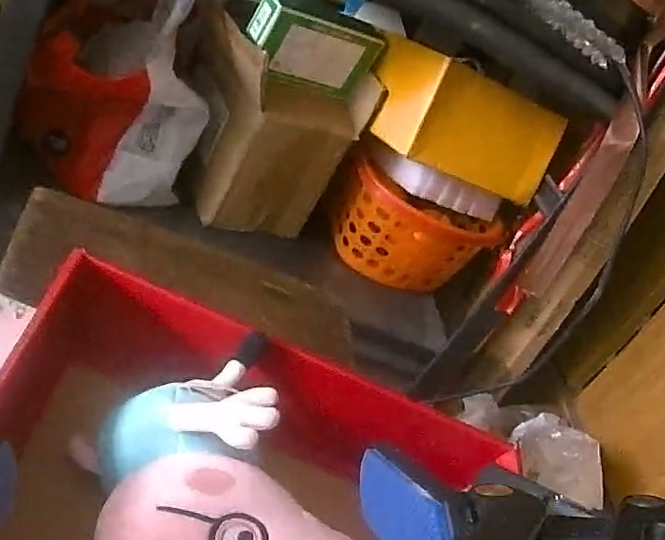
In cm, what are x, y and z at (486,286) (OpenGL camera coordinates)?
(18.2, -1.8, -81.3)

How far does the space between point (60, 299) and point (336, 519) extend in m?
0.197

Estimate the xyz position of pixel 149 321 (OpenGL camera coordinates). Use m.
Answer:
(-0.097, -0.027, -0.364)

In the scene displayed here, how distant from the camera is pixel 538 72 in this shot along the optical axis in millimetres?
607

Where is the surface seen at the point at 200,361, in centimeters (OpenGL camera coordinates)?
(-7.1, -5.0, -37.5)

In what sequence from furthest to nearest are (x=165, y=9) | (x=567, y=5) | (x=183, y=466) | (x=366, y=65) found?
(x=366, y=65), (x=165, y=9), (x=567, y=5), (x=183, y=466)

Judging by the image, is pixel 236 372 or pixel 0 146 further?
pixel 0 146

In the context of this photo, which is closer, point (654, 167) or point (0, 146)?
point (0, 146)

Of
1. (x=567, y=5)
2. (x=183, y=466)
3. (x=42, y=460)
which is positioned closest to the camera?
(x=183, y=466)

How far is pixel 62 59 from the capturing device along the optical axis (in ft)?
1.841

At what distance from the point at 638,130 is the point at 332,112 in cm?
32.2

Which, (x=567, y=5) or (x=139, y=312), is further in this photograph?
(x=567, y=5)

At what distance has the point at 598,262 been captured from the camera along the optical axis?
737 mm

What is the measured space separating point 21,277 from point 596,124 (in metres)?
0.541

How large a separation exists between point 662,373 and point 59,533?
74.2 centimetres

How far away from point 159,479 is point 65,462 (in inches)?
4.01

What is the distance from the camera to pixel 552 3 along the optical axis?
0.552 m

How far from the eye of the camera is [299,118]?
0.711 metres

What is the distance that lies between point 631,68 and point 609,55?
3.9cm

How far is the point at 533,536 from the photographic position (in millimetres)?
90

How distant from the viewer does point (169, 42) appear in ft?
2.153

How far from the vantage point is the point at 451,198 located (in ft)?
2.689

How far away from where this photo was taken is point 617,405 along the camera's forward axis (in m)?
0.855
